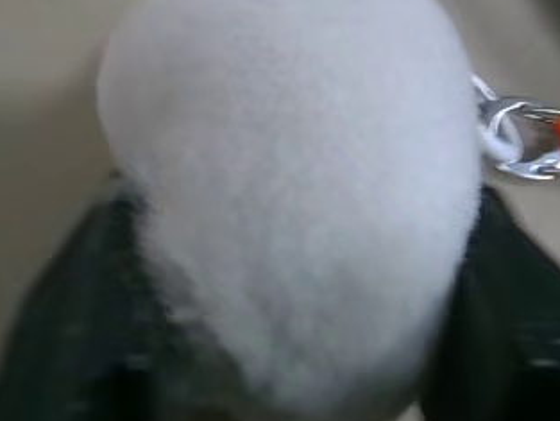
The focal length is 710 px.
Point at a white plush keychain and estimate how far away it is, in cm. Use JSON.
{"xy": [288, 104], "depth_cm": 7.0}
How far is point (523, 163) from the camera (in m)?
0.12
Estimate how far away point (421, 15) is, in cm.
8.4
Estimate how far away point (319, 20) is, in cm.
7.6
